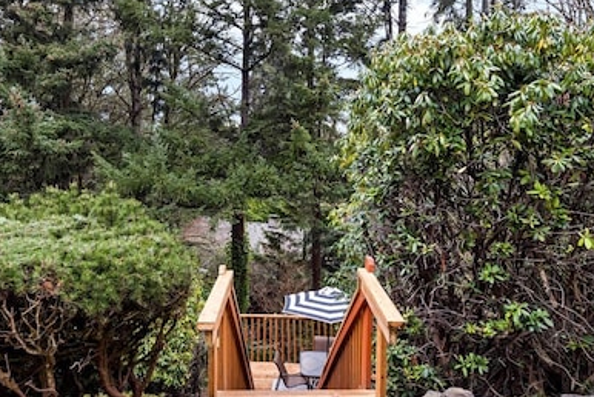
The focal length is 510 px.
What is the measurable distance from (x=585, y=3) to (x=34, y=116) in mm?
9904

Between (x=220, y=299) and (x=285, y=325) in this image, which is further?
(x=285, y=325)

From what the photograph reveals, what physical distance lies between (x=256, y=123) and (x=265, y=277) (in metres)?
3.92

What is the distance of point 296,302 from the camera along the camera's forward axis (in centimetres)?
689

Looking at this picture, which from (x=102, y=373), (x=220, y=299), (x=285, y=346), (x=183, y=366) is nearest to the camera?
(x=220, y=299)

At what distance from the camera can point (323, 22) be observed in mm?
10923

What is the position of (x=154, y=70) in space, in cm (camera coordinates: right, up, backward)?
(-349, 314, -1251)

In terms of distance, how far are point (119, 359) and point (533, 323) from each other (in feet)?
10.8

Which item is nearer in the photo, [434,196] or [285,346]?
[434,196]

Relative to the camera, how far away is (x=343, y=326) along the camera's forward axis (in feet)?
15.4

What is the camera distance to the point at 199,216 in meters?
9.50

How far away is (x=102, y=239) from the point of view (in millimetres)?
3722

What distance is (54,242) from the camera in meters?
3.52

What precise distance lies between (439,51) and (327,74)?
701 centimetres

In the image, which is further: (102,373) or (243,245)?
(243,245)

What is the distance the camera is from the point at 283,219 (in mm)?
11145

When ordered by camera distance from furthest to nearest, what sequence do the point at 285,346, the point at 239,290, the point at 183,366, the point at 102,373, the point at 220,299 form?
the point at 239,290 → the point at 285,346 → the point at 183,366 → the point at 102,373 → the point at 220,299

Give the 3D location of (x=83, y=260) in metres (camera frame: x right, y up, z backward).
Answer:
(-1.40, -0.41, -3.32)

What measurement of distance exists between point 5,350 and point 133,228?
124 centimetres

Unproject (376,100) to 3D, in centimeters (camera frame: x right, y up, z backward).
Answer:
(67, 82, -431)

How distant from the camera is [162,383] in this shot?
6492mm

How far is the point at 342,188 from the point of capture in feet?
32.8

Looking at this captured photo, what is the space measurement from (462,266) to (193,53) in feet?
29.7
